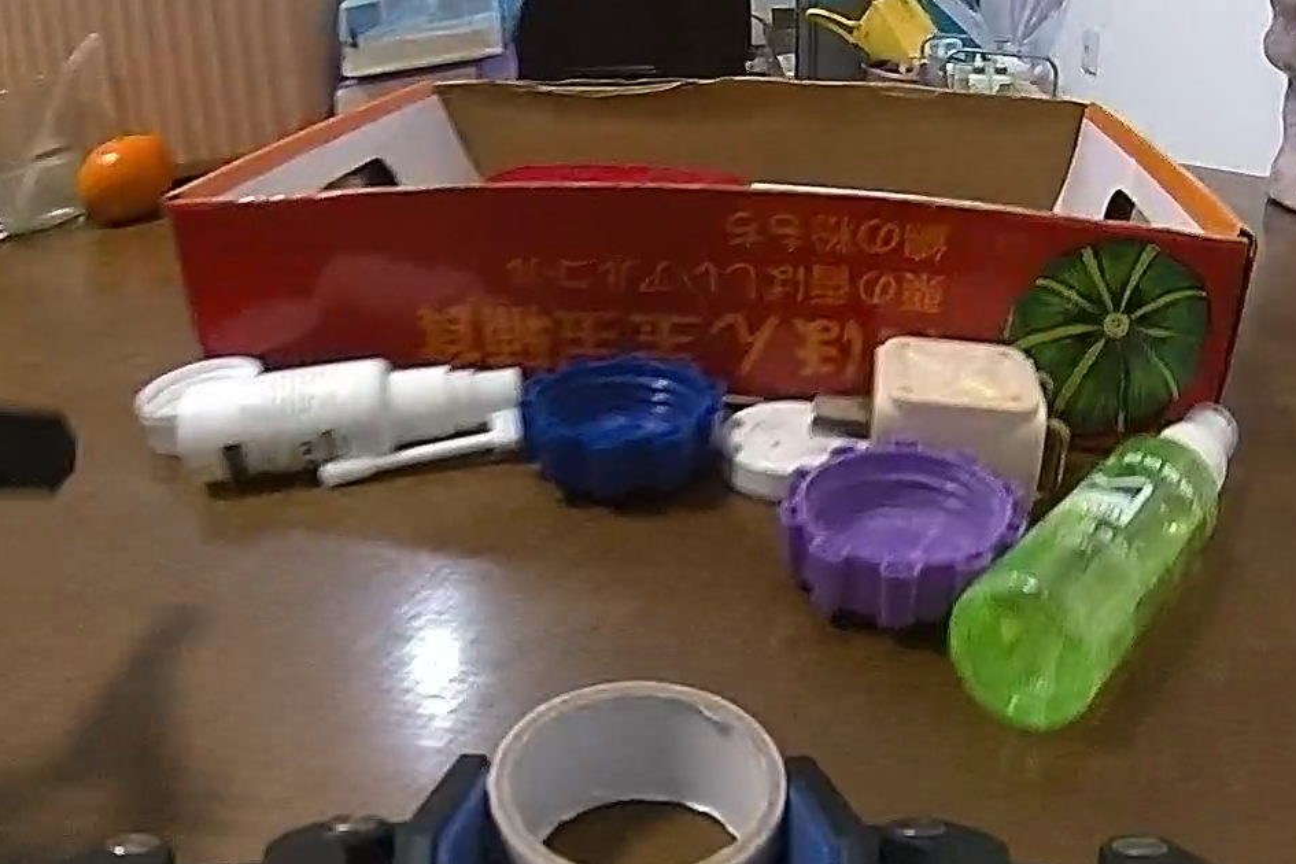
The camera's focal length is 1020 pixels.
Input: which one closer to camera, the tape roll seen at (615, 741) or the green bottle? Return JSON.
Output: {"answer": "tape roll"}
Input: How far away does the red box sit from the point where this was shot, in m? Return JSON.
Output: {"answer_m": 0.250}
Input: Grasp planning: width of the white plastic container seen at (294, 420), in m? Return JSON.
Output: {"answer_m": 0.027}
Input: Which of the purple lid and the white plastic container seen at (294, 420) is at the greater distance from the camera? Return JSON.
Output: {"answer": "white plastic container"}
